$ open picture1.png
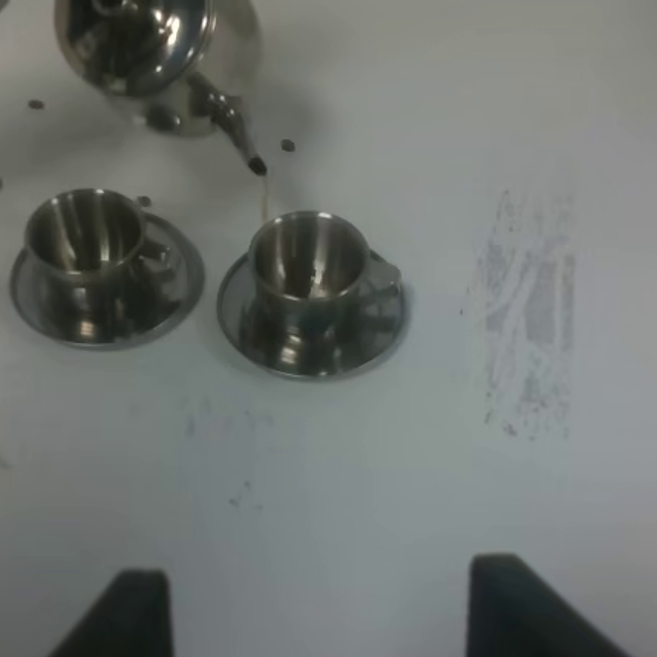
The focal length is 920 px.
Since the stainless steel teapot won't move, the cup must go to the left in the image to meet it.
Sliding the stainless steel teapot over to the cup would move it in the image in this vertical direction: down.
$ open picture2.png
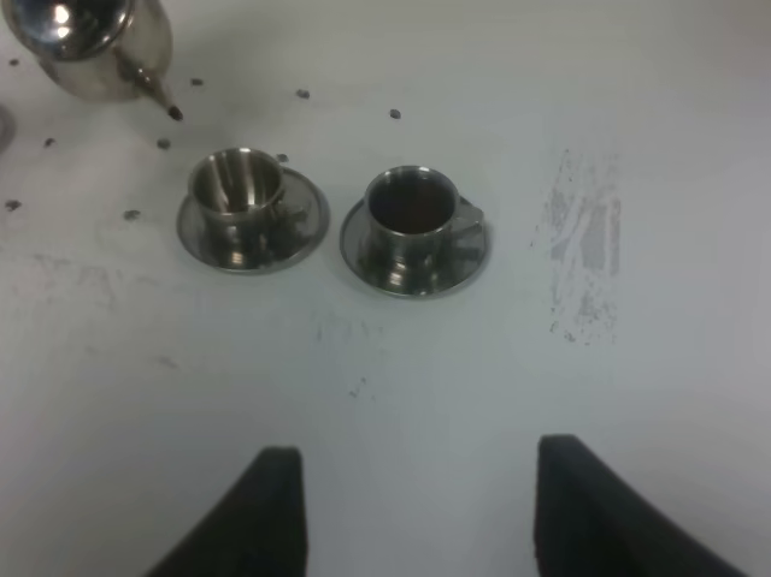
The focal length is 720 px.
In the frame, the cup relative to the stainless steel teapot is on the right.
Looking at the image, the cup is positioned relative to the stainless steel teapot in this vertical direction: down.
